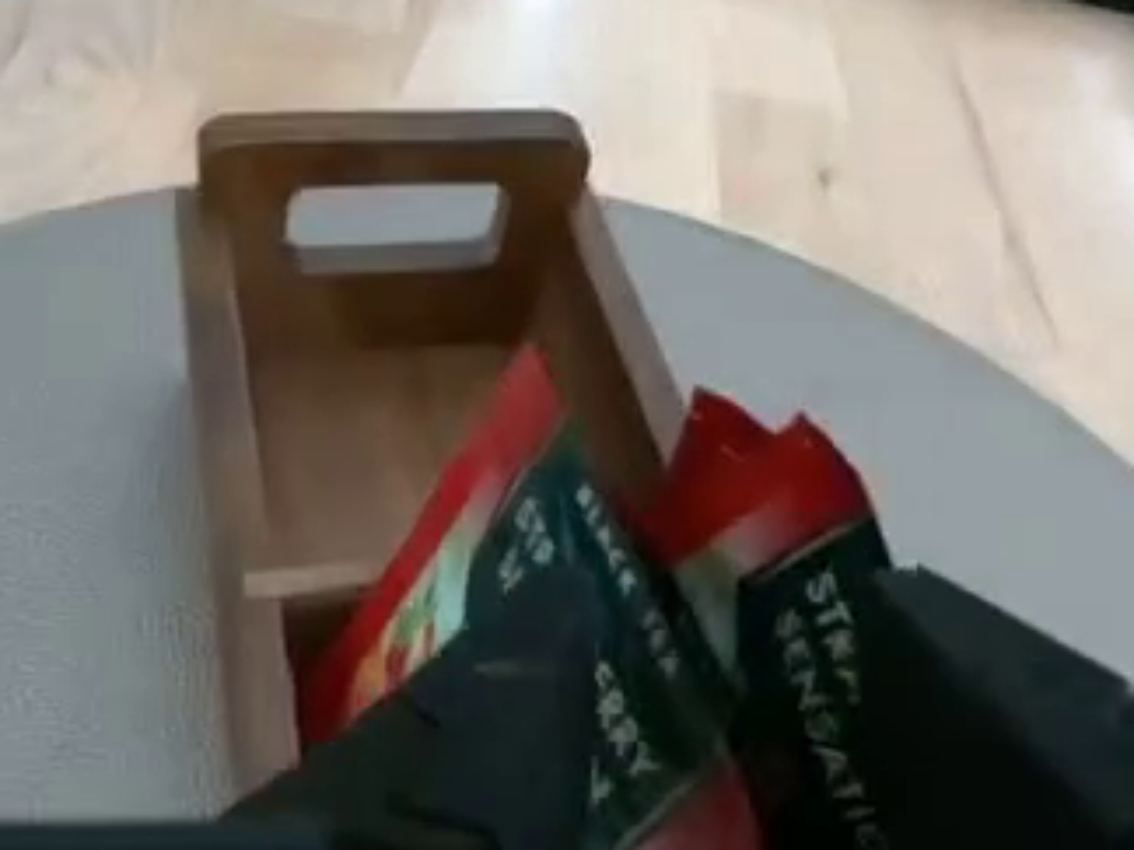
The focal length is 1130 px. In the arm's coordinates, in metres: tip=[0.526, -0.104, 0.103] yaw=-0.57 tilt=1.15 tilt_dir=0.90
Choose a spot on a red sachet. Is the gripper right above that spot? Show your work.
Red sachet: at (792, 641)
Spot straight below the gripper: (701, 632)
Gap right in the image ≈ 0.008 m
Gap up in the image ≈ -0.003 m
Image right, in the arm's axes = (cos(yaw), sin(yaw)) = (cos(-0.57), sin(-0.57)) = (0.842, -0.540)
Image up, in the arm's axes = (-sin(yaw), cos(yaw)) = (0.540, 0.842)
Move = gap right * image right + gap up * image up = 0.008 * (0.842, -0.540) + (-0.003) * (0.540, 0.842) = (0.005, -0.007) m
Goal = tip + move = (0.526, -0.104) + (0.005, -0.007) = (0.531, -0.111) m
Length of the move = sqrt(0.005^2 + (-0.007)^2) = 0.009 m
Lined up (within 0.02 m)? 0.009 < 0.02, so yes
